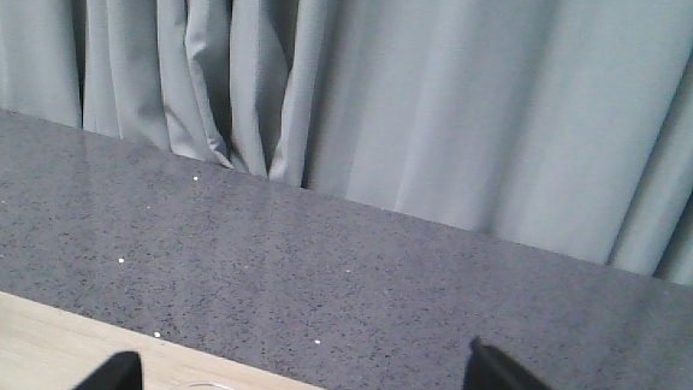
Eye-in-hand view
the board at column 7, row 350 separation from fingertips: 0.325 meters
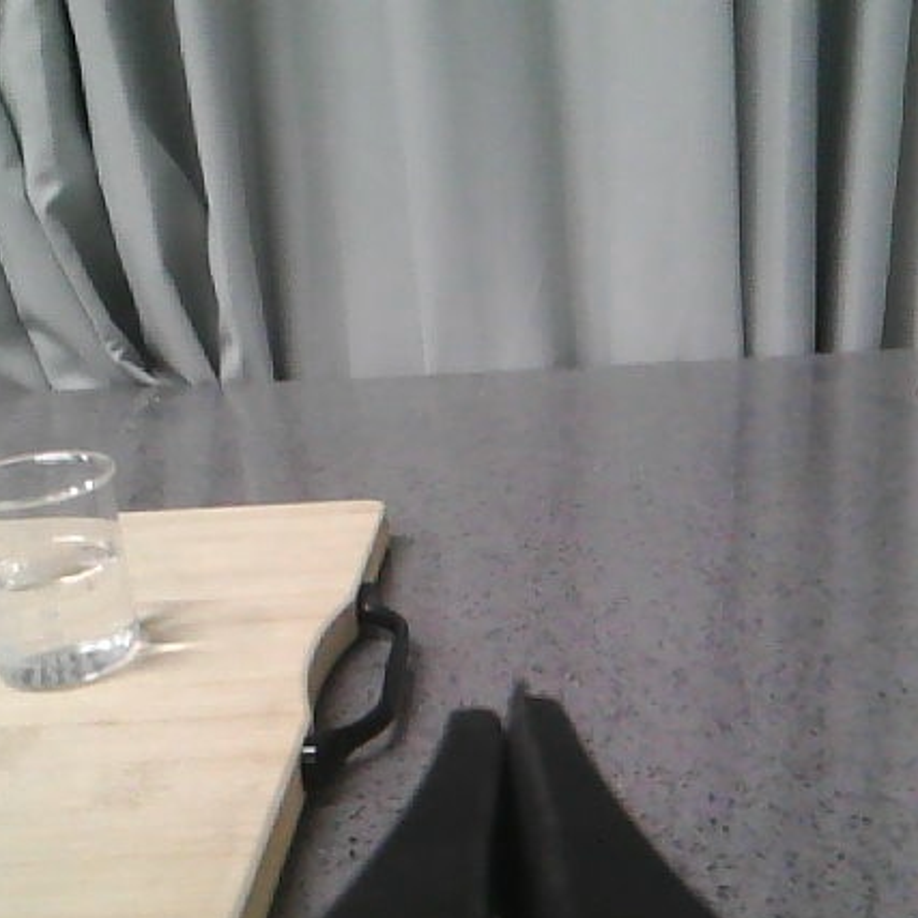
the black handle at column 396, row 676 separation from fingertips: 0.219 meters
